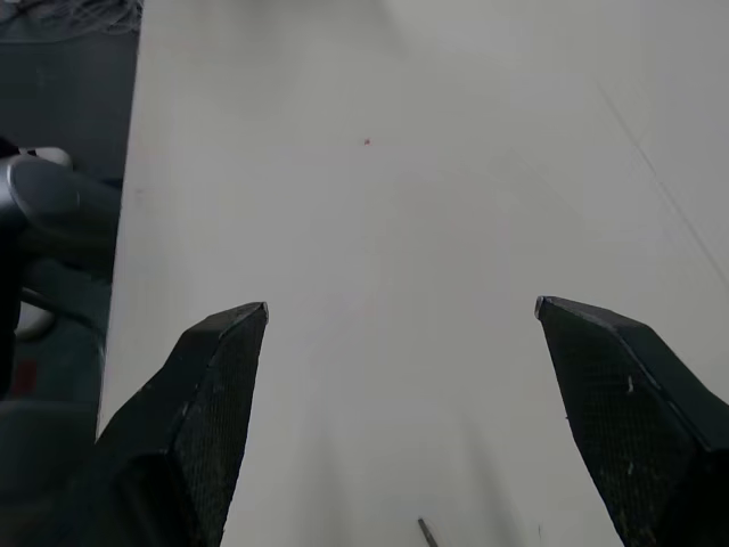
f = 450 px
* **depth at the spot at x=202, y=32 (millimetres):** 370
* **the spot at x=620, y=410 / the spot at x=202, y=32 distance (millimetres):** 411
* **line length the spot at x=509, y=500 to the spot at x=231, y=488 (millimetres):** 176
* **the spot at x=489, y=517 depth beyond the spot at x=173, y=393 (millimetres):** 143
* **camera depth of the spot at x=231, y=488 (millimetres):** 77
